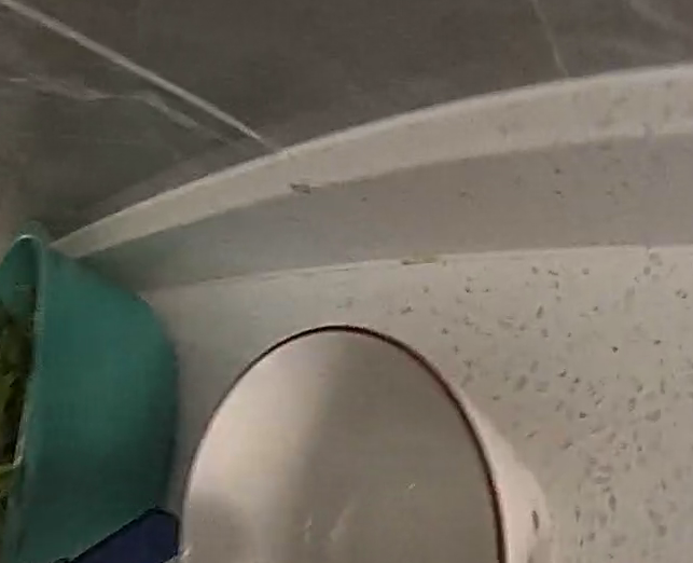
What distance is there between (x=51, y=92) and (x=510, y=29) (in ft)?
0.504

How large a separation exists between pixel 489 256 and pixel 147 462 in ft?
0.657

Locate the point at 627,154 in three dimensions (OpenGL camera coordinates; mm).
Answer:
(65, 33, -147)

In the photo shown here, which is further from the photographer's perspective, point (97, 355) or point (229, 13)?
point (97, 355)

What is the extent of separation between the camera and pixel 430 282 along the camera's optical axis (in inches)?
9.64

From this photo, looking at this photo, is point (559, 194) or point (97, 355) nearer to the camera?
point (559, 194)

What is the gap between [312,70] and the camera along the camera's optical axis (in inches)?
6.89

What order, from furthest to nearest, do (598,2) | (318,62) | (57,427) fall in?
1. (57,427)
2. (318,62)
3. (598,2)

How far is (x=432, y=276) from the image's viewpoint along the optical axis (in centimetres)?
24.5

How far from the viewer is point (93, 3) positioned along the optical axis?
15.9 centimetres

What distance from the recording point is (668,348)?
175 millimetres

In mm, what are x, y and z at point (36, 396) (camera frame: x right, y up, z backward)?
(-140, -41, -267)

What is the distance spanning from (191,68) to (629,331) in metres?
0.154

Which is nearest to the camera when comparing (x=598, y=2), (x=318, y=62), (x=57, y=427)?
(x=598, y=2)

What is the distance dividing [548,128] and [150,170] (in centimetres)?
16.8

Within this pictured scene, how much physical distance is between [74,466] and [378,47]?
0.740 ft

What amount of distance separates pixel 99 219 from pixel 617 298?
0.838 feet

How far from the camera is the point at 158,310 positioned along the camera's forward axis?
0.379 m

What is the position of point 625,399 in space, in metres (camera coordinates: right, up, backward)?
(0.082, -0.034, -0.179)

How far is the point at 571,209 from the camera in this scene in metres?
0.182

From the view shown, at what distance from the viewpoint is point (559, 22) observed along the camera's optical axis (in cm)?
13.1

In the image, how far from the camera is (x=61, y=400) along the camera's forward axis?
0.906ft

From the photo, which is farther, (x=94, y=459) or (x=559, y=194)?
(x=94, y=459)
